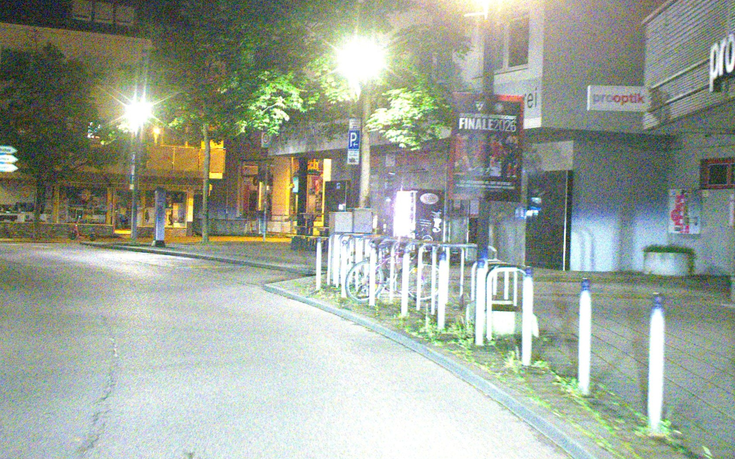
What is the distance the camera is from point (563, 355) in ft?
49.0

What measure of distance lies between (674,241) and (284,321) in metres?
17.5

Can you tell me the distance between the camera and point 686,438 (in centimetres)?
966

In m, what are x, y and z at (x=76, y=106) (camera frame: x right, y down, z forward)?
(-12.15, -5.12, 62.62)

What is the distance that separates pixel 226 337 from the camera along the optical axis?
17741 mm

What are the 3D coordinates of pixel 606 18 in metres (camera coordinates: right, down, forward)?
(5.48, -4.81, 34.41)

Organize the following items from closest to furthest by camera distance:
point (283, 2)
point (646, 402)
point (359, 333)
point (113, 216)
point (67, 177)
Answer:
point (646, 402)
point (359, 333)
point (283, 2)
point (67, 177)
point (113, 216)

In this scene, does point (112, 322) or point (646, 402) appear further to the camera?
point (112, 322)

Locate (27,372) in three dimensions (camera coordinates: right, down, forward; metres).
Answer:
(-3.13, 1.31, 13.77)

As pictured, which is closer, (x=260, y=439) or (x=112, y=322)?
(x=260, y=439)

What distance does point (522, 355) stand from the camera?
1502cm

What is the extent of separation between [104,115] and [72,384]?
5162 cm

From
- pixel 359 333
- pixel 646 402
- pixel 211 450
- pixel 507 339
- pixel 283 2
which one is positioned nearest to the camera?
pixel 211 450

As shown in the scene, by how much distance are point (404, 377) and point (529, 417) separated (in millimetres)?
2994

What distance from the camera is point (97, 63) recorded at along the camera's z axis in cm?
6966

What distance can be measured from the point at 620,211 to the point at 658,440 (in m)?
25.8

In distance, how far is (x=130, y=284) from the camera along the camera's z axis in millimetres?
28350

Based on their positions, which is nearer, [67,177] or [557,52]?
[557,52]

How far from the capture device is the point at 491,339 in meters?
15.6

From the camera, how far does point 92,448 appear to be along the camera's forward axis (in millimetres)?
9684

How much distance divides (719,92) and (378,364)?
28.0ft

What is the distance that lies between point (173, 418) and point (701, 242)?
25208 mm

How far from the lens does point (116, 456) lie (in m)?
9.37
